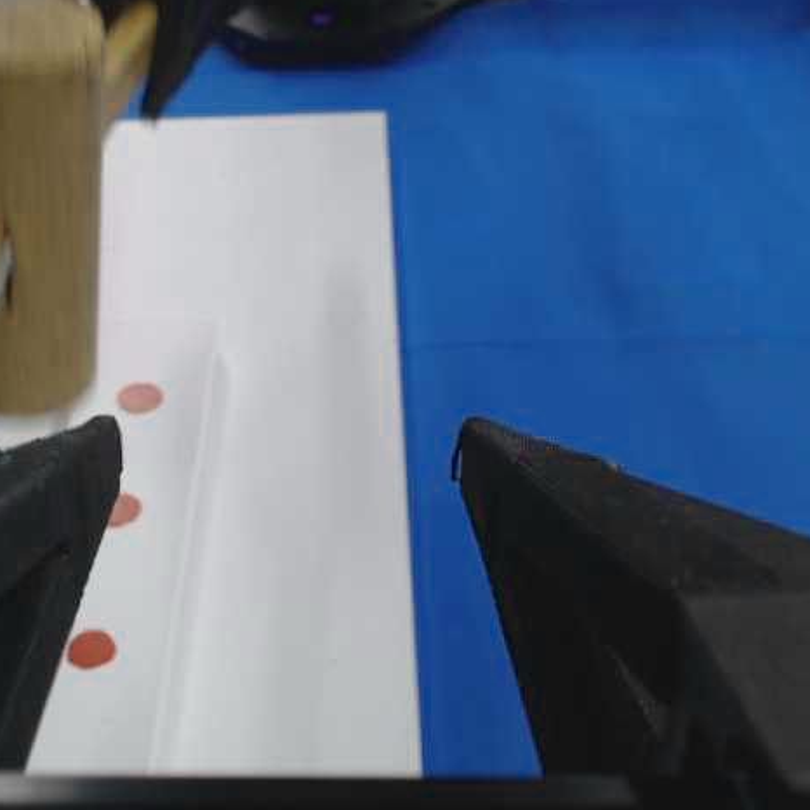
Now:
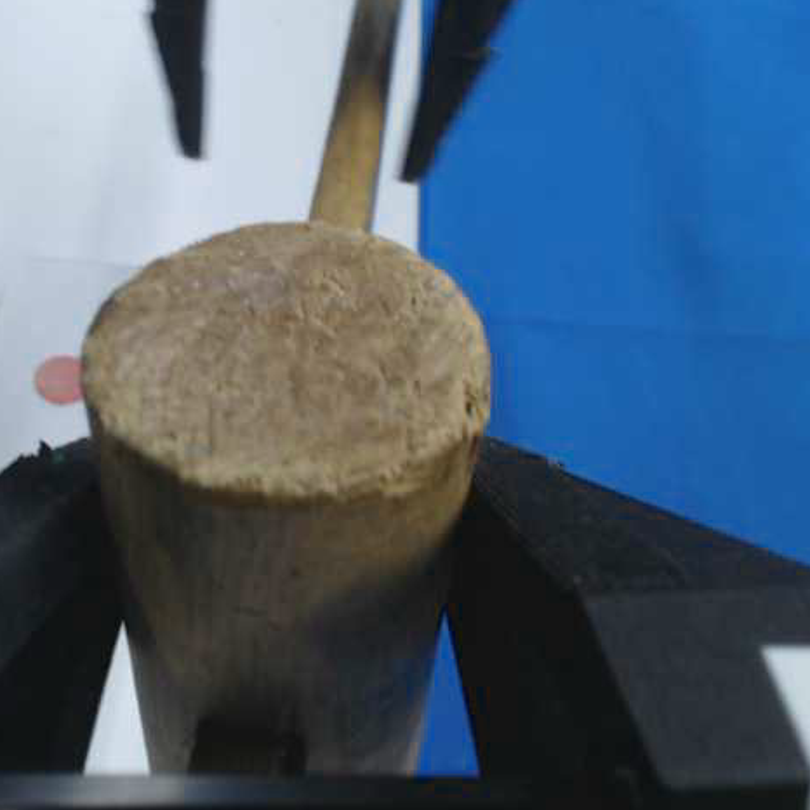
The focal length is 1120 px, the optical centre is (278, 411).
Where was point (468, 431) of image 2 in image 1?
moved
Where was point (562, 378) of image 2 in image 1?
[510, 377]
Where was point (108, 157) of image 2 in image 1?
[153, 258]
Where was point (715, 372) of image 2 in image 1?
[629, 364]
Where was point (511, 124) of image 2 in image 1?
[460, 209]
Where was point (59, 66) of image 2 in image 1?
[111, 201]
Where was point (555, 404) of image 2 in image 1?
[505, 395]
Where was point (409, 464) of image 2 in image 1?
moved
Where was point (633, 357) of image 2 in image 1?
[564, 359]
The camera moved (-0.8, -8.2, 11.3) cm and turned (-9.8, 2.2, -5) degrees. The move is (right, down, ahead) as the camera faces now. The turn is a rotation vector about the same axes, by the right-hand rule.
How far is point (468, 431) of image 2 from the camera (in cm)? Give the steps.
In image 1: it moved, so can't triangulate
Depth ≈ 9.5 cm
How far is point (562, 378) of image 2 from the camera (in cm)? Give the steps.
In image 1: (510, 377)
Lens distortion: small
Without the rotation = (510, 377) rotated by (9.8, -2.2, 5) degrees = (480, 202)
Shift in y = 202 − 378 = -176 px
Pixels from centre = 202 − 411 = -209 px
Depth = (focal length × move down − pixels from centre × move ahead) / shift = (1120 × (-8.2) − (-209) × 11.3) / (-176) = (-9184 − (-2361.7)) / (-176) = -6822.3 / (-176) = 38.8 cm
